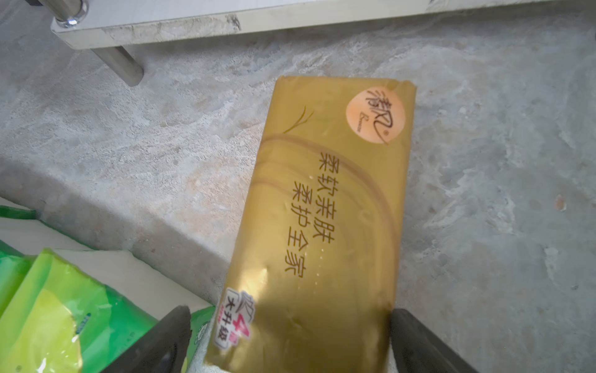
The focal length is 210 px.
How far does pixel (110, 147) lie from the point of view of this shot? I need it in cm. It's about 23.5cm away.
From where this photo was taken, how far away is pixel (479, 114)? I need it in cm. Around 17.9cm.
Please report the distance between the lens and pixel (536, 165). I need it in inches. Approximately 6.4in.
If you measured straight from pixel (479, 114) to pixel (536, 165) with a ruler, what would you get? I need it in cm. About 5.5cm apart.
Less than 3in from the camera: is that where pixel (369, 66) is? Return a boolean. False
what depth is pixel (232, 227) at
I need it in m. About 0.188m.
